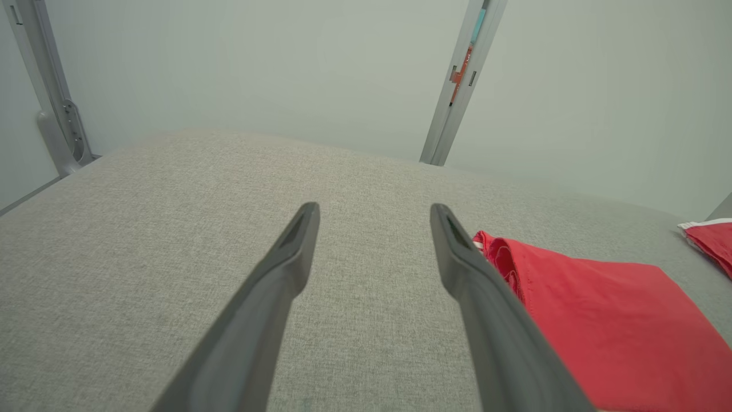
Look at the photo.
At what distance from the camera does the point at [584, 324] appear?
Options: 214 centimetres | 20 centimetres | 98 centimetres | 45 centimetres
20 centimetres
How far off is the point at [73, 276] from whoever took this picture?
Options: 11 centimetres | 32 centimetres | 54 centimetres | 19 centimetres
19 centimetres
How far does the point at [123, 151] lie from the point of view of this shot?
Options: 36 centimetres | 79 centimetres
36 centimetres
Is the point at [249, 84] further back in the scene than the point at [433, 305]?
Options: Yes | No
Yes
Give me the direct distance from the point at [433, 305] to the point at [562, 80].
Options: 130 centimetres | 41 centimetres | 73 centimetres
73 centimetres
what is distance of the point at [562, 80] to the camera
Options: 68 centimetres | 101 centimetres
68 centimetres
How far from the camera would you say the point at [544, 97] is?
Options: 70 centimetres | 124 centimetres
70 centimetres
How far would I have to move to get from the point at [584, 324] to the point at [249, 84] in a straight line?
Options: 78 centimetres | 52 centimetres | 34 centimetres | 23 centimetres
78 centimetres
